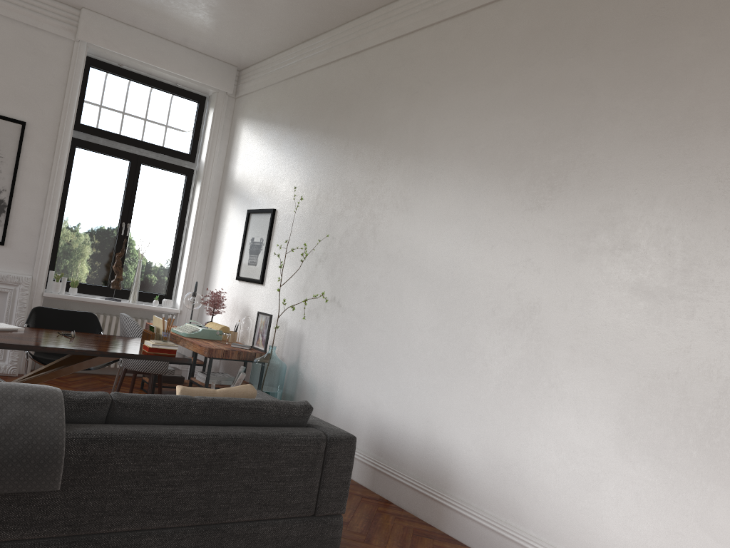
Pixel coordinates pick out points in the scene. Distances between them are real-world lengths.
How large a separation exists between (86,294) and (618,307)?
20.1ft

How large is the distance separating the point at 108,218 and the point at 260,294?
89.5 inches

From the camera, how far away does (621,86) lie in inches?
141

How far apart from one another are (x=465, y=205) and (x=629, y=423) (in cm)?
186

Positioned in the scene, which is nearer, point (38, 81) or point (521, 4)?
point (521, 4)

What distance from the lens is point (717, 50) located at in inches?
125

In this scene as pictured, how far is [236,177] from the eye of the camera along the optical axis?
766 cm

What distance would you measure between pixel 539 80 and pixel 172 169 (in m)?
5.19

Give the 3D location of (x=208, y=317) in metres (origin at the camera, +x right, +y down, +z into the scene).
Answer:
(-1.91, 0.36, 7.72)

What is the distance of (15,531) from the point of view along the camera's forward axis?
2575 mm

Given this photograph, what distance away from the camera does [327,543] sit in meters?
3.50

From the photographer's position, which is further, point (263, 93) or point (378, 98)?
point (263, 93)

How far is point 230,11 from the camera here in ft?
20.5

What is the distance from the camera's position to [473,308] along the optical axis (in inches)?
167

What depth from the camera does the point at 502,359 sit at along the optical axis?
3.98 m

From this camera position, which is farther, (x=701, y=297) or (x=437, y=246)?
(x=437, y=246)

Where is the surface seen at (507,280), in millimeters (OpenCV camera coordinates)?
(913, -45, 4039)

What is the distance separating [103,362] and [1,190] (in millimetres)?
3071

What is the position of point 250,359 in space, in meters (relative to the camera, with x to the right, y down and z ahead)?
(-1.07, 0.68, 5.93)

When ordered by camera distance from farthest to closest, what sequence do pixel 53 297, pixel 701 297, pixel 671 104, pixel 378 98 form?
pixel 53 297 > pixel 378 98 > pixel 671 104 > pixel 701 297

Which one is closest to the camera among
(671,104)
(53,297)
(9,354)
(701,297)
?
(701,297)

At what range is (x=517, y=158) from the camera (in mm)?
4122

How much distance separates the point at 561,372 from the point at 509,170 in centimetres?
138
